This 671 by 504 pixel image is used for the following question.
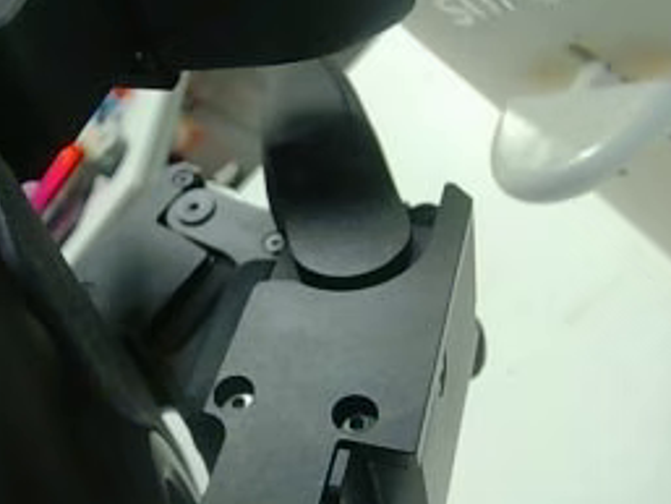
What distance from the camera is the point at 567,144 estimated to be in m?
0.130

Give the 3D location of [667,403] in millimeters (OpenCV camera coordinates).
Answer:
(104, 49, 263)

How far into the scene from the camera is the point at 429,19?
154mm

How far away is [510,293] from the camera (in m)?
0.360

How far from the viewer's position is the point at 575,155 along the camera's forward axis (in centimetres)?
12.7

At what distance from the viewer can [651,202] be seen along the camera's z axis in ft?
0.582

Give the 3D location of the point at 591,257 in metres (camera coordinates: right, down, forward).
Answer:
(0.101, 0.003, 0.331)

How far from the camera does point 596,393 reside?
0.940 feet

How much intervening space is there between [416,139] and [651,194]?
351mm

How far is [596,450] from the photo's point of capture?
0.272m

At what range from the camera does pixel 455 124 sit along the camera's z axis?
1.612 feet

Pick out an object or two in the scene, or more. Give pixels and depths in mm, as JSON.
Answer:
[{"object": "white lever knob", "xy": [591, 142], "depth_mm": 127}]
